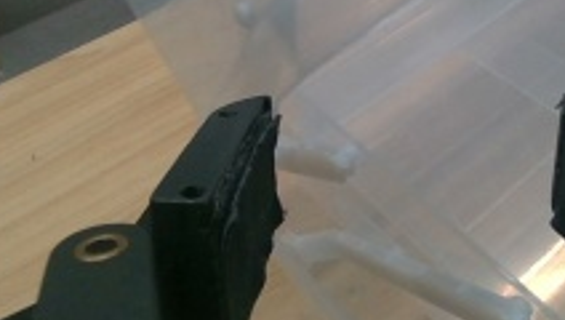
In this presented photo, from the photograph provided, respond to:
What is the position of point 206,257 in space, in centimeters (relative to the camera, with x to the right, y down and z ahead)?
(-0.9, 1.2, 7.5)

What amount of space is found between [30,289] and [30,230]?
40 millimetres

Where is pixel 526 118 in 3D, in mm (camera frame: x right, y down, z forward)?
(156, -26, 353)

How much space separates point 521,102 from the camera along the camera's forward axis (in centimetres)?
36.1

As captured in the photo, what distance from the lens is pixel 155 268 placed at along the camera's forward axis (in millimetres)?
69

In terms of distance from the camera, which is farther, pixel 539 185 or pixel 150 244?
pixel 539 185

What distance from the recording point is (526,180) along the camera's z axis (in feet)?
1.070

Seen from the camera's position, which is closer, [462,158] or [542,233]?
[542,233]

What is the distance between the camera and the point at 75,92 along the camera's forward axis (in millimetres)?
442

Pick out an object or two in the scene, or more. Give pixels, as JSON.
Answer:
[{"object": "box", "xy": [539, 54]}]

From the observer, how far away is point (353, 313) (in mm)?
299

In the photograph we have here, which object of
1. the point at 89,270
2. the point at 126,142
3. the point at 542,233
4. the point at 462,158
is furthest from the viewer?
the point at 126,142

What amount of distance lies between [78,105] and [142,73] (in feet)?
0.162

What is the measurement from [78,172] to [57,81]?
97mm

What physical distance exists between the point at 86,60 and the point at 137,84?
5.7 cm

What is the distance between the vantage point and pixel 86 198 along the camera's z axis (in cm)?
37.9

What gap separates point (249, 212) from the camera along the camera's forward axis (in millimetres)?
88

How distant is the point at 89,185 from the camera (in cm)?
38.5
